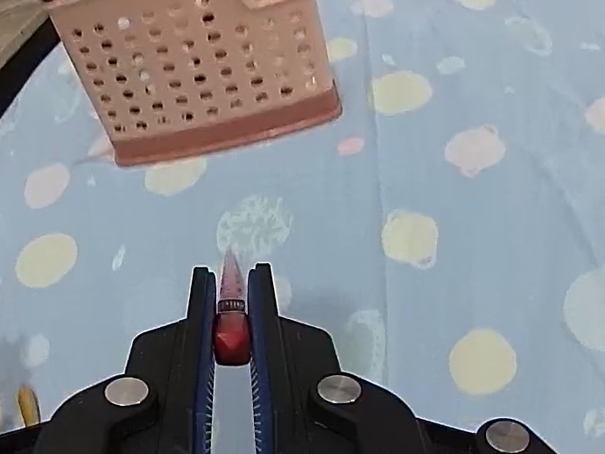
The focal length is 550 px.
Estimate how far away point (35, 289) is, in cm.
36.2
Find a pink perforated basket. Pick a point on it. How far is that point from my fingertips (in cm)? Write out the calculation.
Where the fingertips would meet: pixel (238, 300), depth ≈ 12.9 cm
Pink perforated basket: pixel (198, 50), depth ≈ 37.3 cm
Ahead = object depth − fingertip depth = 37.3 − 12.9 = 24.4 cm
Right of the fingertips ≈ -2.6 cm
Down from the fingertips ≈ -10.6 cm
Straight-line distance = √(ahead² + right² + down²) = √(24.4² + (-2.6)² + (-10.6)²) = 26.7 cm
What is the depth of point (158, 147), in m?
0.426
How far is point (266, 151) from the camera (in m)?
0.399
